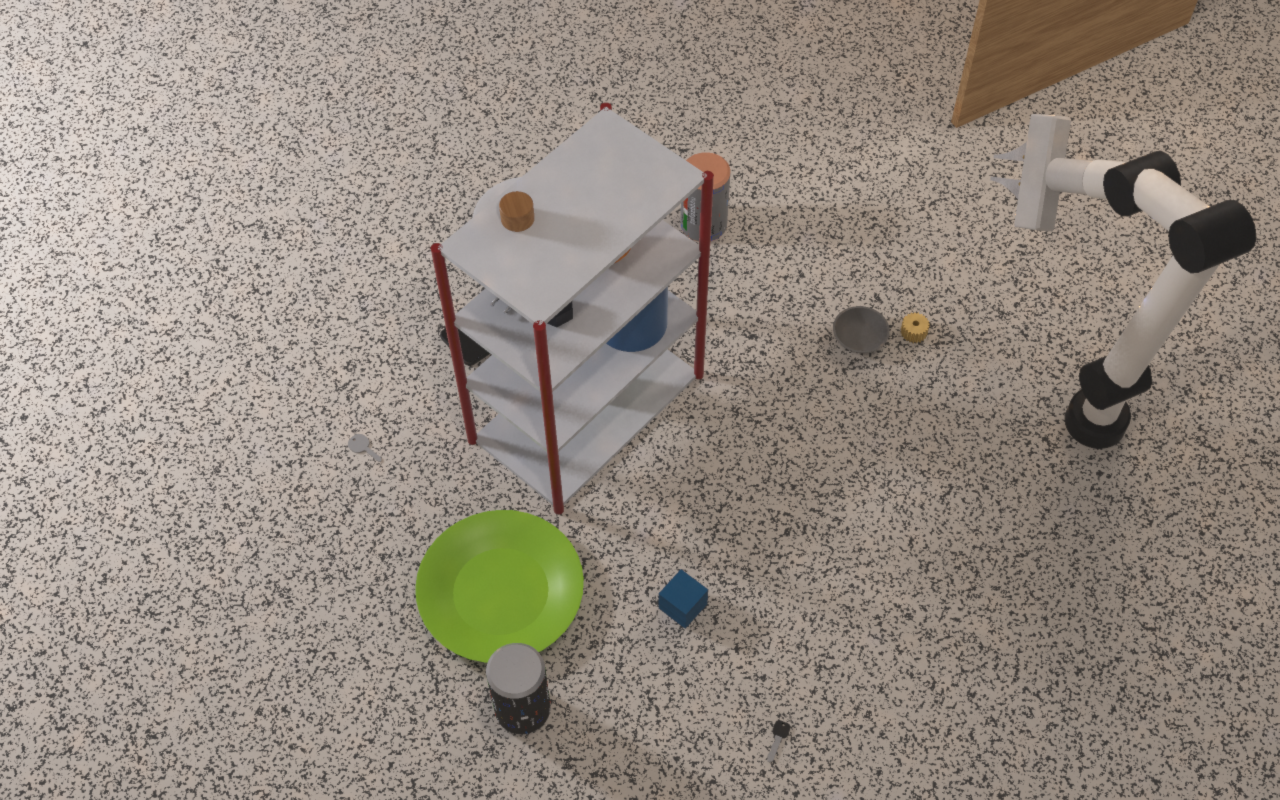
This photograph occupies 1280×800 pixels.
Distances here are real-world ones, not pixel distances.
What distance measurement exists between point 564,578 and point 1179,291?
2.592 ft

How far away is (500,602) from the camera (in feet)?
6.382

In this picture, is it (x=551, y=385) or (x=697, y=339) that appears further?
(x=697, y=339)

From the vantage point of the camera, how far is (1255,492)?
2024 millimetres

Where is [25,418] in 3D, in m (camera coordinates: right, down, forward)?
(-0.807, 0.024, 2.094)

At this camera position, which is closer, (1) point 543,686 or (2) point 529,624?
(1) point 543,686

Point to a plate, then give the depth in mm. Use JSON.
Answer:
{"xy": [499, 584], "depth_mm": 1958}

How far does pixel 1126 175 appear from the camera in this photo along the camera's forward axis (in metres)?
1.847

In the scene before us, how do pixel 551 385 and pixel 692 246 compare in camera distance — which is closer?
pixel 551 385

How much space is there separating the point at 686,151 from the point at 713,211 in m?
0.185

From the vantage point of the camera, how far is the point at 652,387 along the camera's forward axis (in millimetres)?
2104

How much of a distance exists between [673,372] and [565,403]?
231mm

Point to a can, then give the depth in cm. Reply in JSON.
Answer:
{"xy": [518, 688], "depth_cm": 176.1}

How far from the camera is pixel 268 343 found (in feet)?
7.069

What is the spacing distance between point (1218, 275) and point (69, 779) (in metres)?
1.622

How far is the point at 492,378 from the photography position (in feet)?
6.410

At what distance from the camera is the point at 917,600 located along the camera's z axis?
194.7cm

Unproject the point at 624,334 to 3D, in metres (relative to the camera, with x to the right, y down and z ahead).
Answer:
(-0.019, -0.080, 1.941)

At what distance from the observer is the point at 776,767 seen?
1837 mm
